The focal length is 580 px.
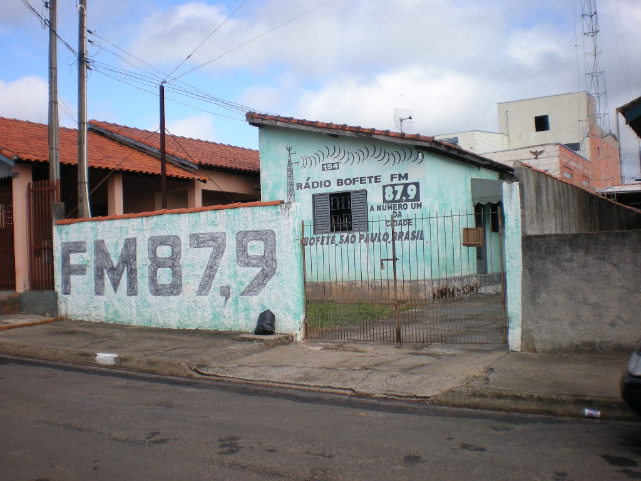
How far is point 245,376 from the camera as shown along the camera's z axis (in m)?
7.27

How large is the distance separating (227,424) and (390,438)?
58.9 inches

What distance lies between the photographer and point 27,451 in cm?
453

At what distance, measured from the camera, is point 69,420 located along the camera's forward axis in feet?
17.7

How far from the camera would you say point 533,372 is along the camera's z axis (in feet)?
21.7

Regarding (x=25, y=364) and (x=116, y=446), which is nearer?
(x=116, y=446)

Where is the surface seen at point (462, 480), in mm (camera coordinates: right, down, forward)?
(941, 1594, 3852)

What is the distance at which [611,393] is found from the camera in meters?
5.60

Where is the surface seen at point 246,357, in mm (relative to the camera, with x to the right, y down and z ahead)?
(-1060, 1682, 8359)

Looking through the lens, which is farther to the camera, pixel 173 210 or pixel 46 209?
pixel 46 209

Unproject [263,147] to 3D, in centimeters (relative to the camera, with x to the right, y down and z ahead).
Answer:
(-160, -263, 1639)

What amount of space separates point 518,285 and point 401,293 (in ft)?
21.2

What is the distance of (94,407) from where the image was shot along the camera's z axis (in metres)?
5.89

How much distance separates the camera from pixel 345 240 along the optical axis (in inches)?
589

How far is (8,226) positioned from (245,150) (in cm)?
1050

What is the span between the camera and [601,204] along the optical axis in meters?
13.3

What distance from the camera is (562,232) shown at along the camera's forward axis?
33.6 ft

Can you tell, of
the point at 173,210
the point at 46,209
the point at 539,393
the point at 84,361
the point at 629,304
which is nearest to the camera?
the point at 539,393

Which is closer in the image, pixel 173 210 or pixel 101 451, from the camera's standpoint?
pixel 101 451

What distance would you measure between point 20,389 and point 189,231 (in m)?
4.37

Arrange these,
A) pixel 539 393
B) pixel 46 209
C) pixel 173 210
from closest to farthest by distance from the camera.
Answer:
pixel 539 393, pixel 173 210, pixel 46 209

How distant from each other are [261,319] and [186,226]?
2.46 meters

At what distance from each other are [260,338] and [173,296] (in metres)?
2.47
